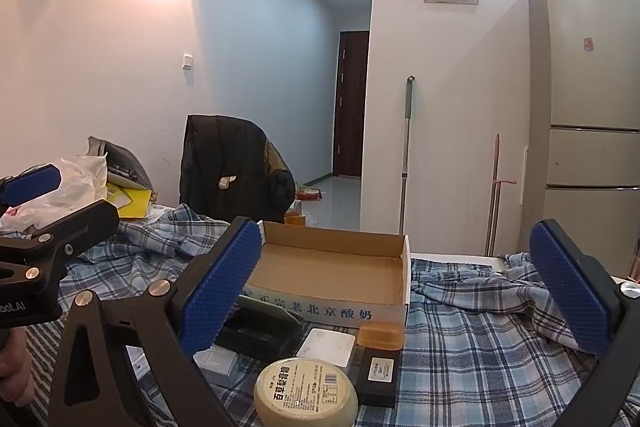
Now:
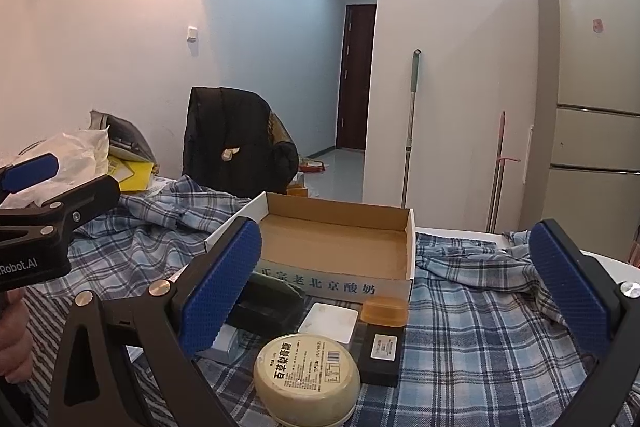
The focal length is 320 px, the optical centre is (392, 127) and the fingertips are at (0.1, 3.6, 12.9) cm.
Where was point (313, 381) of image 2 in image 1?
[311, 402]
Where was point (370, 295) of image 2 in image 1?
[367, 320]
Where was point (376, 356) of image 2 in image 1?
[374, 378]
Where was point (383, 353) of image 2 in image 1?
[380, 375]
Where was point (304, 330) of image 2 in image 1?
[303, 355]
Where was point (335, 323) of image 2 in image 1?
[333, 348]
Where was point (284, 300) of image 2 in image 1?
[283, 326]
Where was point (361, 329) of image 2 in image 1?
[359, 353]
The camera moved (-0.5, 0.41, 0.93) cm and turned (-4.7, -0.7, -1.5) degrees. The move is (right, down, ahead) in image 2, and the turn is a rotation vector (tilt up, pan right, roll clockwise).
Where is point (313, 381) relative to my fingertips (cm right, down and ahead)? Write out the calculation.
Same point in image 1: (311, 402)
Lens distortion: too large to triangulate
Depth ≈ 14.6 cm
Right of the camera ≈ -4.9 cm
Down from the camera ≈ 15.7 cm
From the fingertips = (right, down, depth) - fingertips = (-4.9, 15.7, 14.6) - (0.1, 3.6, 12.9) = (-5.0, 12.1, 1.7) cm
Between the fingers? no
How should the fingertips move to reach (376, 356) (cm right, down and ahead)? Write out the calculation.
Same point in image 1: (374, 378)
Lens distortion: too large to triangulate
Depth ≈ 20.7 cm
Right of the camera ≈ -1.3 cm
Down from the camera ≈ 18.3 cm
From the fingertips = (right, down, depth) - fingertips = (-1.3, 18.3, 20.7) - (0.1, 3.6, 12.9) = (-1.4, 14.7, 7.8) cm
Between the fingers? no
